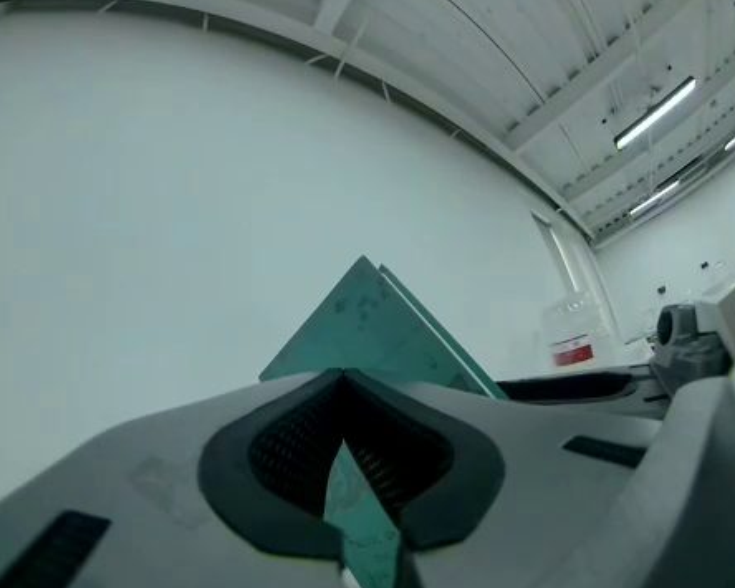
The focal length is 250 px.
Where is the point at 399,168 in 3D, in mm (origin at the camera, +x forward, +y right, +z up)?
(968, 147, 525)

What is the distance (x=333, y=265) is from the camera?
1.999ft

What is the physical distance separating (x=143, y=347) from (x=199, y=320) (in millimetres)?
108

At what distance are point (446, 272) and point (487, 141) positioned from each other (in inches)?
57.58

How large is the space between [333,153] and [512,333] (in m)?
1.013

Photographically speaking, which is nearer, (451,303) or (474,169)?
(451,303)

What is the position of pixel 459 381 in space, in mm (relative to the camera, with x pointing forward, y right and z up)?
(142, 53, -51)

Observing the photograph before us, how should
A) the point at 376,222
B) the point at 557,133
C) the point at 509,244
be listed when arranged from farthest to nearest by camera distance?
the point at 557,133
the point at 509,244
the point at 376,222

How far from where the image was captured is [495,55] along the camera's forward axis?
1104mm

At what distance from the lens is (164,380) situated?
0.333m

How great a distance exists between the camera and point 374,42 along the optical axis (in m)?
0.959

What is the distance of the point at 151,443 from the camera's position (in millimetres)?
48

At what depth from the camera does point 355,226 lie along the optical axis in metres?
0.699

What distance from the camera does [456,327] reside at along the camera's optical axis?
808 mm

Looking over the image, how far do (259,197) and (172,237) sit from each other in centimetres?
22.9

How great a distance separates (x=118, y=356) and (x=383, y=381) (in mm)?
455

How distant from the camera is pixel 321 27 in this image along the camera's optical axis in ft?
2.431

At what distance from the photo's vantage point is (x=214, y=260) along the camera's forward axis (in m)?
0.438

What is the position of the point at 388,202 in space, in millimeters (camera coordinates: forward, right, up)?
(831, 77, 314)

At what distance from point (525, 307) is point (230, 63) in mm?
1729

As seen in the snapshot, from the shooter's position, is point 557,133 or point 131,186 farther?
point 557,133

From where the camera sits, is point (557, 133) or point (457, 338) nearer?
point (457, 338)

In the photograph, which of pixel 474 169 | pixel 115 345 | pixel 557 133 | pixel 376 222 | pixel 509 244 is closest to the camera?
pixel 115 345
